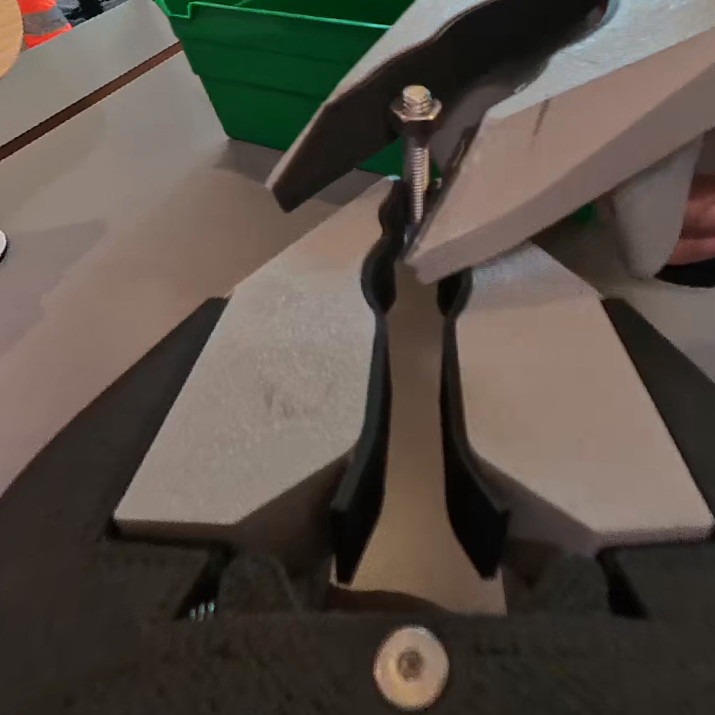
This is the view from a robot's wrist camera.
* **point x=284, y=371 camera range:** 8.6 centimeters.
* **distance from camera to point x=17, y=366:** 31.8 centimeters.
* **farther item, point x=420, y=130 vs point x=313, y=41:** Point x=313, y=41.
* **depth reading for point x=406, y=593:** 21.7 centimeters.
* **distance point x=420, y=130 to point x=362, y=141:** 1.6 centimeters.
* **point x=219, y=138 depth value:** 43.4 centimeters.
